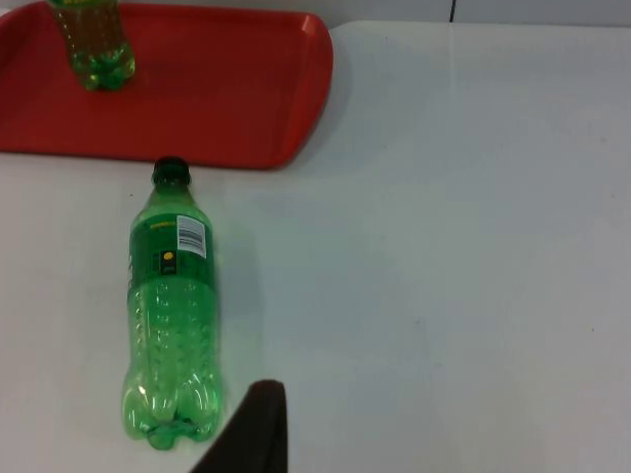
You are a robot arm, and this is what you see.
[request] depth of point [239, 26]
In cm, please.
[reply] around 73.4 cm
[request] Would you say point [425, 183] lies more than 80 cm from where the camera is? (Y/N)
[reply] N
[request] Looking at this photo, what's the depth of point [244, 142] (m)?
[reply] around 0.598 m
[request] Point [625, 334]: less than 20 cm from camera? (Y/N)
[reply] N
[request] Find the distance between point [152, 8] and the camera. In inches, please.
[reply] around 29.3 in
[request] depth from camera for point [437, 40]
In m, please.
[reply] around 0.715 m
